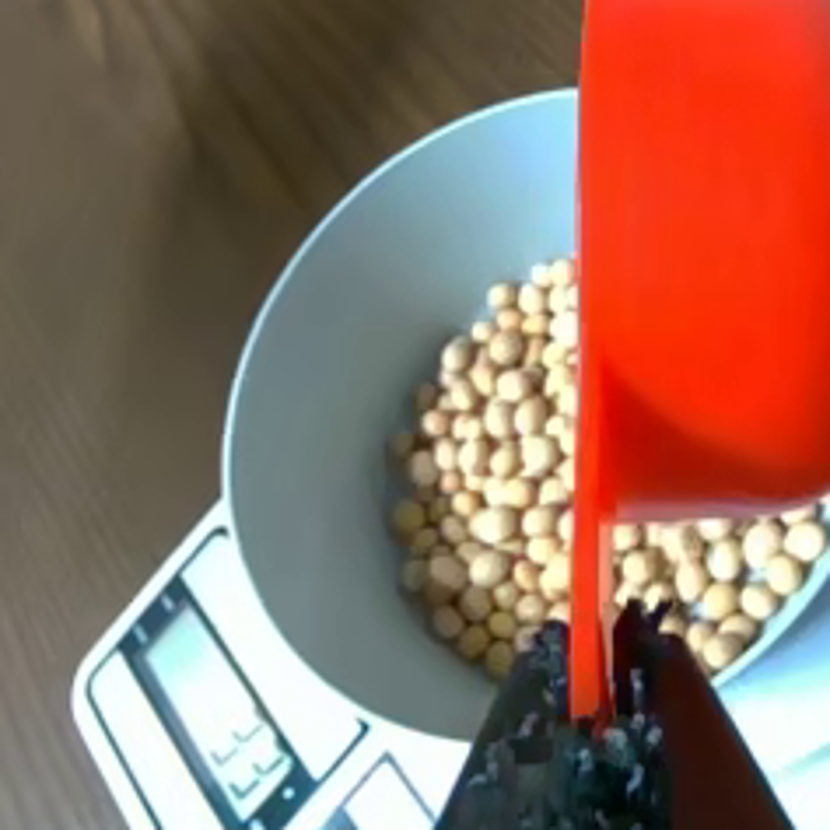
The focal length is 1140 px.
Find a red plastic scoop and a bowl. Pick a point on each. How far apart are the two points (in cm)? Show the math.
Red plastic scoop: pixel (740, 218), depth ~ 9.6 cm
Bowl: pixel (453, 218), depth ~ 23.3 cm
Offset across the image ~ 4.1 cm
Depth offset = 23.3 - 9.6 = 13.7 cm
Straight-line distance = sqrt(offset across the image**2 + depth offset**2) = sqrt(4.1**2 + 13.7**2) = 14.3 cm
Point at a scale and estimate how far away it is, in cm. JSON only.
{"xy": [281, 793], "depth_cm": 24.5}
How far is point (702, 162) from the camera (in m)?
0.096
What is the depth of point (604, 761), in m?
0.078
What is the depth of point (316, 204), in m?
0.344
